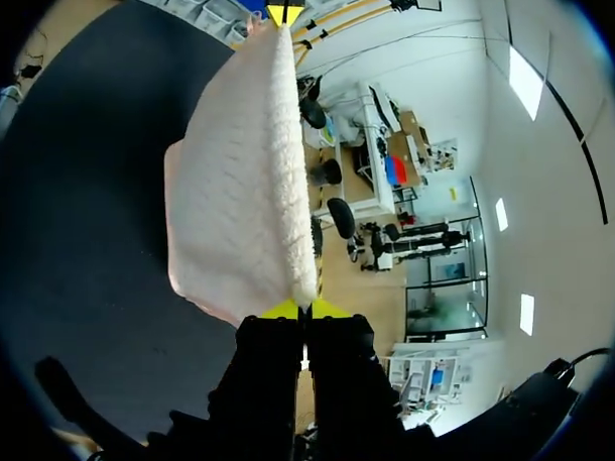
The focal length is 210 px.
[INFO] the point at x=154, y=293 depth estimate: 0.316 m.
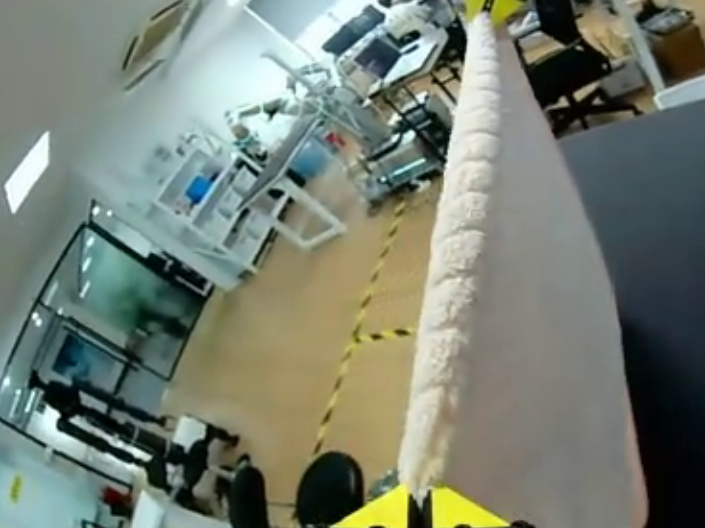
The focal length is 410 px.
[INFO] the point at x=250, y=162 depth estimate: 3.841 m.
